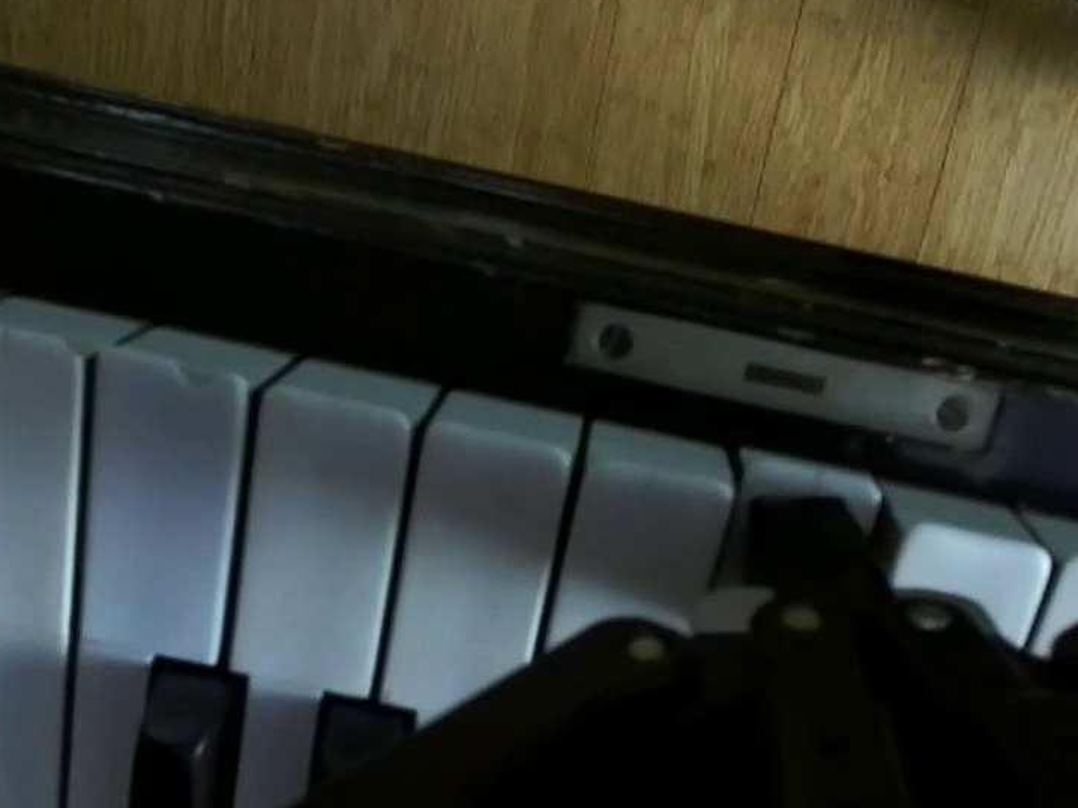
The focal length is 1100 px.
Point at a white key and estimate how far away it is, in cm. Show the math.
Location: (341, 415)
Edges: (239, 587), (384, 619)
Size in pixels = sqrt((384 - 239)^2 + (619 - 587)^2) = 148 px
Actual size: about 2.2 cm
Distance = focal length * actual size / size in pixels = 1100 * 2.2 / 148 = 16.4 cm
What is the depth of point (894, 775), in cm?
9.3
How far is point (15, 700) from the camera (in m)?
0.174
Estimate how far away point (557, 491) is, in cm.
16.0
